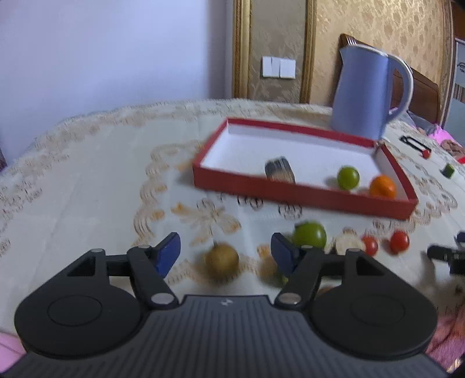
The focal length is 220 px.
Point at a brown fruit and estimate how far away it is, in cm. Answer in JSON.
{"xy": [221, 260], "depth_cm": 16.3}
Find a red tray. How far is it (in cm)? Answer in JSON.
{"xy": [302, 190], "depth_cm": 23.7}
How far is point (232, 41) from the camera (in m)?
0.731
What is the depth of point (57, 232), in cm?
19.9
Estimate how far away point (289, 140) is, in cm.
39.2
